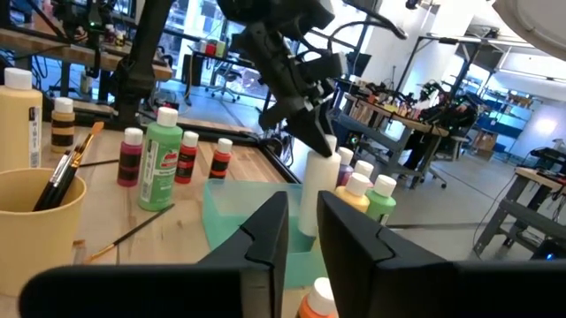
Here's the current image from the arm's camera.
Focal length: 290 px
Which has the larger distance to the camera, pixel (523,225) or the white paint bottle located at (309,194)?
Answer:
That's pixel (523,225).
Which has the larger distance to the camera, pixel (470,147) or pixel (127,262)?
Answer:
That's pixel (470,147).
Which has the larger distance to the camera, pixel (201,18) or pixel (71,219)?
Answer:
That's pixel (201,18).
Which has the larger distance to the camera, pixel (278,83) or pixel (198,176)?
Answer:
That's pixel (198,176).
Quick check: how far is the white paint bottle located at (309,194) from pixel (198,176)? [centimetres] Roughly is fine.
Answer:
Looks like 28 centimeters.
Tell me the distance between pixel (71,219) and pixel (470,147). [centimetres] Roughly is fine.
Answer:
It's about 637 centimeters.
